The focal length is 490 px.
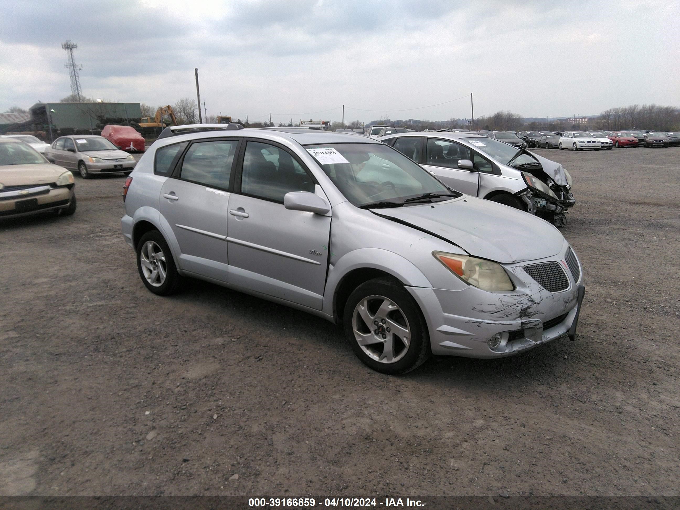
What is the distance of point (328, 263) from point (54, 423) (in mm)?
2068

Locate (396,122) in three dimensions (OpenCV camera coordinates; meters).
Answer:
(8.38, -19.59, 72.50)

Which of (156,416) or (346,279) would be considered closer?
(156,416)

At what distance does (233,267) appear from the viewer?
439cm

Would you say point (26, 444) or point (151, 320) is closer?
point (26, 444)

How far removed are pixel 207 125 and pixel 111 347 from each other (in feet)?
9.10

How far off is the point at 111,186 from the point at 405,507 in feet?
48.5

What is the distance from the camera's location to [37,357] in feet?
12.8

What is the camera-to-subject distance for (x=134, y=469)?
2604mm

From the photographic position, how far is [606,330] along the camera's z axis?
4.34 metres

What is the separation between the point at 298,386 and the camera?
3.46 m

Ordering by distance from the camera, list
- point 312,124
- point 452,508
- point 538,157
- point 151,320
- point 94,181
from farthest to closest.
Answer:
point 312,124 > point 94,181 > point 538,157 > point 151,320 > point 452,508

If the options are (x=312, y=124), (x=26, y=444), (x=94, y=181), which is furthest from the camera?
(x=312, y=124)

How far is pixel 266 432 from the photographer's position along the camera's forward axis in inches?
115

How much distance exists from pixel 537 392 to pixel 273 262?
223 cm

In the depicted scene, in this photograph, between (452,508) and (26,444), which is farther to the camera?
(26,444)

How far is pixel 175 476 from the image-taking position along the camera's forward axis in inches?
101

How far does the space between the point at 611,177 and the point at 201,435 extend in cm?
1775

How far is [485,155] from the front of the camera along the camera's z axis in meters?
8.19

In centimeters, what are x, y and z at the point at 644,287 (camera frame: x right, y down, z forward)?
(339, 36, 544)

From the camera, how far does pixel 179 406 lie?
10.5 ft

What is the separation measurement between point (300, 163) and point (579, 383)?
2.69 meters

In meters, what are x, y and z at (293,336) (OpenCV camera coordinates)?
(-0.41, 0.71, 4.28)
